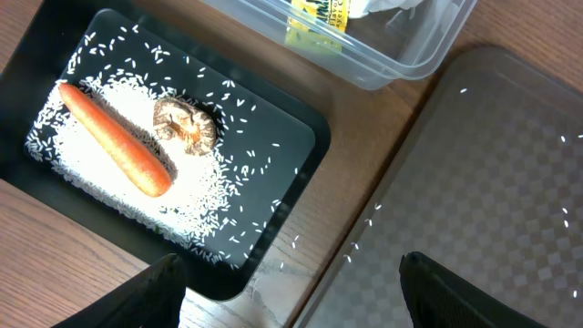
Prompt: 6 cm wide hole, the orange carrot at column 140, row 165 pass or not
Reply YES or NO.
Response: YES

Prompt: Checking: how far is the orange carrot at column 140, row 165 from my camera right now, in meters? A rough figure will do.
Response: about 0.26 m

